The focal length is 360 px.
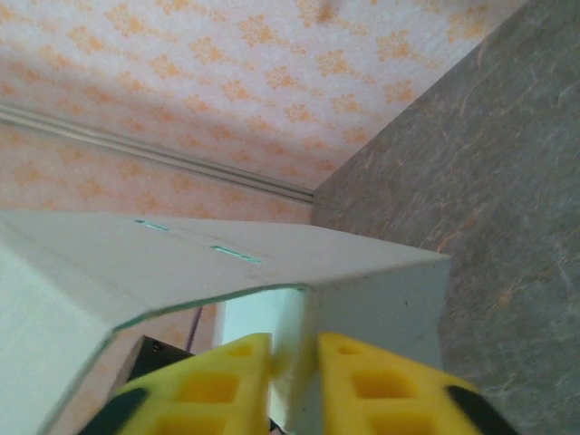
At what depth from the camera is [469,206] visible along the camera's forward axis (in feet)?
1.40

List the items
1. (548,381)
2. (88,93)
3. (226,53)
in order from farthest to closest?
(88,93), (226,53), (548,381)

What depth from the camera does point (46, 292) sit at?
0.06 meters

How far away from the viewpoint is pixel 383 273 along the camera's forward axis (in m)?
0.12

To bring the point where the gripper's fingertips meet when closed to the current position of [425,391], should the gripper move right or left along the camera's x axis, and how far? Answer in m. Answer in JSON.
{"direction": "right", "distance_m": 0.023}

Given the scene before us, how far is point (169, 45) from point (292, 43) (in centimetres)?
19.6

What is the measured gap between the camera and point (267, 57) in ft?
1.81

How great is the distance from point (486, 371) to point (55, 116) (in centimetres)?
91.8

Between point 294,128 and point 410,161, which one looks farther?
point 294,128

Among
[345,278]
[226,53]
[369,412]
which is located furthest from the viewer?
[226,53]

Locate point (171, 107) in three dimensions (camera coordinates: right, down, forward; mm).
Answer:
(-242, -213, 701)

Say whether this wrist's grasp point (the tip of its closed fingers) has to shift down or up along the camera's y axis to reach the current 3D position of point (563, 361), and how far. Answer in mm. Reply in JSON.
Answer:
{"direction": "down", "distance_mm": 87}

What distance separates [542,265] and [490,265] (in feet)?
0.19

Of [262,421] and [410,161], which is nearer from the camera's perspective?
[262,421]

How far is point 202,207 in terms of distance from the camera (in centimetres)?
86.3

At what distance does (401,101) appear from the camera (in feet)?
1.99

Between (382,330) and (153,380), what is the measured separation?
3.47 inches

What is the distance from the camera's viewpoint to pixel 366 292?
0.12m

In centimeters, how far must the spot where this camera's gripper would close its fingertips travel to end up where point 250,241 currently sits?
4.8

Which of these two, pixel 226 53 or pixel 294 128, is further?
pixel 294 128

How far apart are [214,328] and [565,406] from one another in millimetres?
645

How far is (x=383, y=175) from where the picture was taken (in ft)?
2.08

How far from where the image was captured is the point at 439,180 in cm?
49.3

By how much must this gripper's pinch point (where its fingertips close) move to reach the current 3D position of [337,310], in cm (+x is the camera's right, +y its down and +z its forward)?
(1.2, -0.8, 0.9)

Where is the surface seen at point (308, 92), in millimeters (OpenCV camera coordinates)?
(26, -211, 615)

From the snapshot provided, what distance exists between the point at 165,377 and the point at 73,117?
34.55 inches

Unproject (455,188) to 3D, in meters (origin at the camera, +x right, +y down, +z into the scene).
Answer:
(0.210, -0.034, 0.458)
